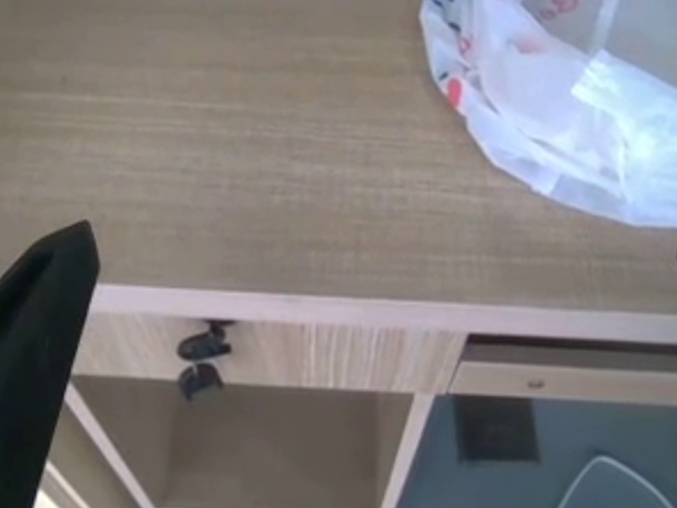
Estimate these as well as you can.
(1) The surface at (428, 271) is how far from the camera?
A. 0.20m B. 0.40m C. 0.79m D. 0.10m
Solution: B.
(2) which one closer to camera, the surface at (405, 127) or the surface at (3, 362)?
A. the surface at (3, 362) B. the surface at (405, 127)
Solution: A.
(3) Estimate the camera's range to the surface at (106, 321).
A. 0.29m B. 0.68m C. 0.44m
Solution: C.
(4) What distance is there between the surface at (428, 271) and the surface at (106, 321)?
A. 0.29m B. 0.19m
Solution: B.
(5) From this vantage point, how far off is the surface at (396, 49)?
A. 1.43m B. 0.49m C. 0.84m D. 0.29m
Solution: B.
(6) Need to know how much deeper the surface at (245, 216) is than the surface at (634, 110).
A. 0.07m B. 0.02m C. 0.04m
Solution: A.
